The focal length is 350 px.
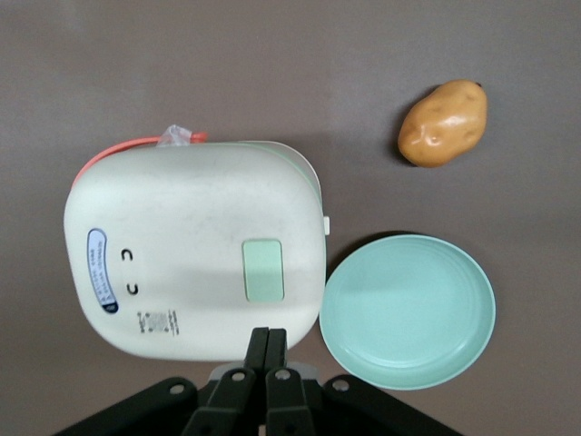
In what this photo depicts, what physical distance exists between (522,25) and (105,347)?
2.045 feet

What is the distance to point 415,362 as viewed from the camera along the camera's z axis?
1.407 feet

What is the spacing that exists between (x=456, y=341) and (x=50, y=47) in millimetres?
580

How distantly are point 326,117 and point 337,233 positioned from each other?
5.18 inches

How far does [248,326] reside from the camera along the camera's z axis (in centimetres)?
24.3

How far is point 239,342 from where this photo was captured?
25.0cm

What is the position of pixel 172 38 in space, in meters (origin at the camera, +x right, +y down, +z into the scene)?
(-0.132, -0.195, 0.376)

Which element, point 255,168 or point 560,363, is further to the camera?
point 560,363

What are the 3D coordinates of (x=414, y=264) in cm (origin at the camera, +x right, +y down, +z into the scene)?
(13.8, 5.3, 40.2)

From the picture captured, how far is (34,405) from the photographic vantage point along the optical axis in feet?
1.68

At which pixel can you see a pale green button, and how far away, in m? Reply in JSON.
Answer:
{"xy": [263, 269], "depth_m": 0.229}

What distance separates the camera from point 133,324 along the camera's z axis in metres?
0.25

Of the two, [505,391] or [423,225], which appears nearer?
[423,225]

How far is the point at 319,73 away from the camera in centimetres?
37.0

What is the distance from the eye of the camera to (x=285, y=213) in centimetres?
22.2

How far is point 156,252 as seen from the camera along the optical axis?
0.762ft

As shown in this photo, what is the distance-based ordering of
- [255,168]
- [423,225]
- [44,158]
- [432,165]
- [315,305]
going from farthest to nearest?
[44,158], [423,225], [432,165], [315,305], [255,168]

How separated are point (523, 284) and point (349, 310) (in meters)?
0.20
